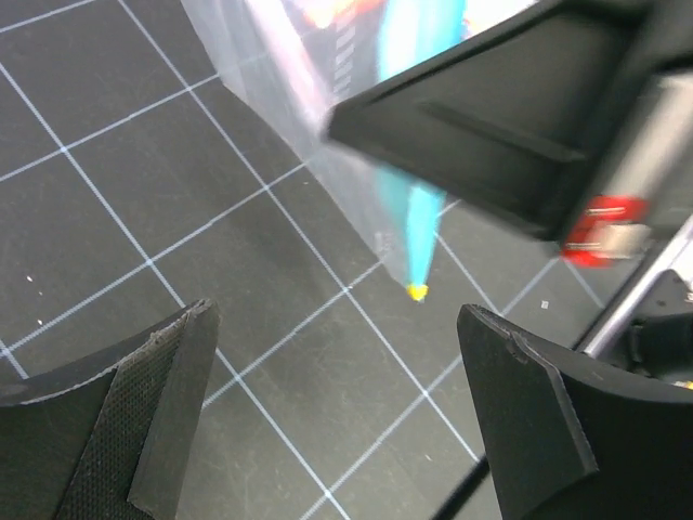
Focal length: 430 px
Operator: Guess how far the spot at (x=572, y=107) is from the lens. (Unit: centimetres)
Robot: 11.7 cm.
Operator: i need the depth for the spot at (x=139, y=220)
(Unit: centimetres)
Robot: 31.9 cm, roughly.
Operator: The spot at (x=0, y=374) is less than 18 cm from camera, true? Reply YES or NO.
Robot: NO
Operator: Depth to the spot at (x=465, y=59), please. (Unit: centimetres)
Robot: Around 12.4 cm.
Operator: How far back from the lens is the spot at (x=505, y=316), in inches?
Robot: Maybe 15.4 in.
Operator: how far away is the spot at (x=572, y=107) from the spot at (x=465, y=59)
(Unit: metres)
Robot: Estimated: 0.033 m.
